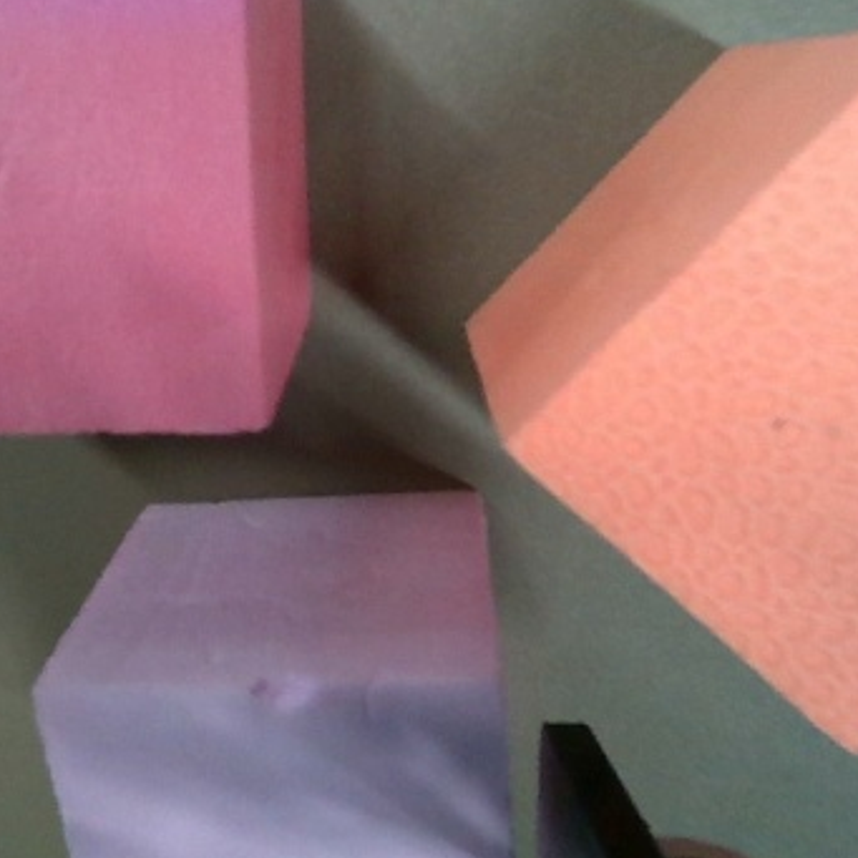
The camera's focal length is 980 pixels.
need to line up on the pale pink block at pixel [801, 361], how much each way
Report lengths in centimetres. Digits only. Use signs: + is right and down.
(+6.1, -7.2)
